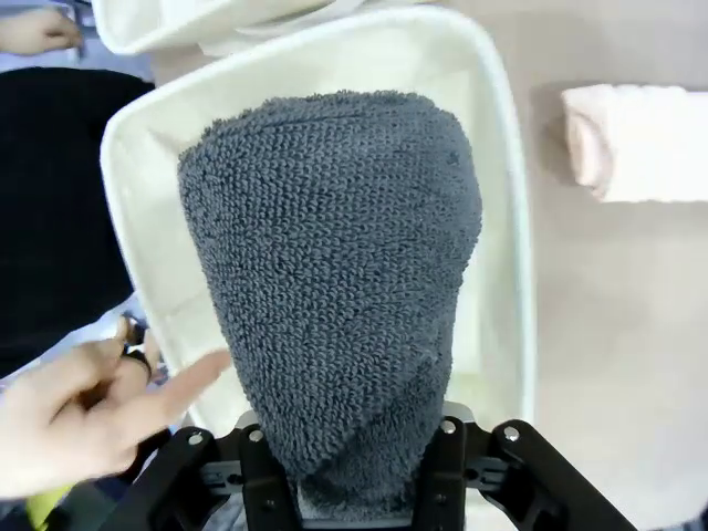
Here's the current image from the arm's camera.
Let me check the distance from the grey towel seen at [333, 278] to the spot at [537, 293]. Measure in cm. -> around 26 cm
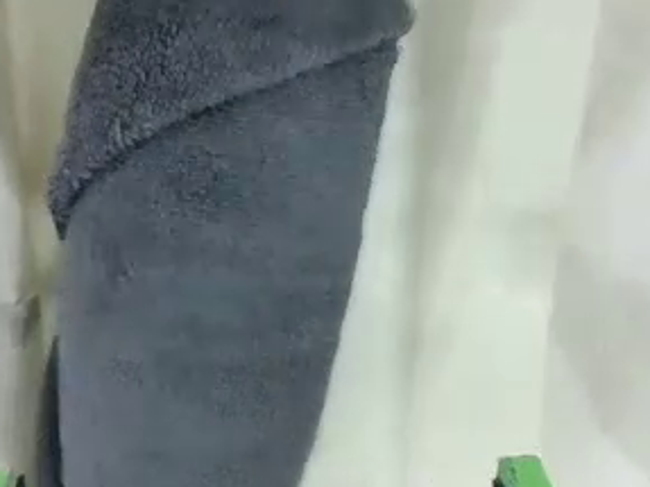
Let me check the distance from the spot at [465, 171] to the grey towel seen at [209, 248]. Measure in cm. -> around 10 cm
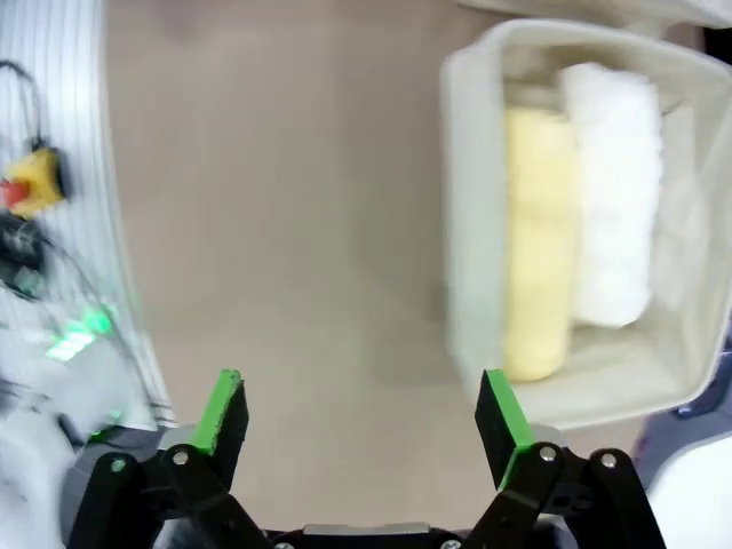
Let me check the distance from the pale yellow towel seen at [539, 251] to the spot at [699, 410]. Measure in cm. -> around 51 cm
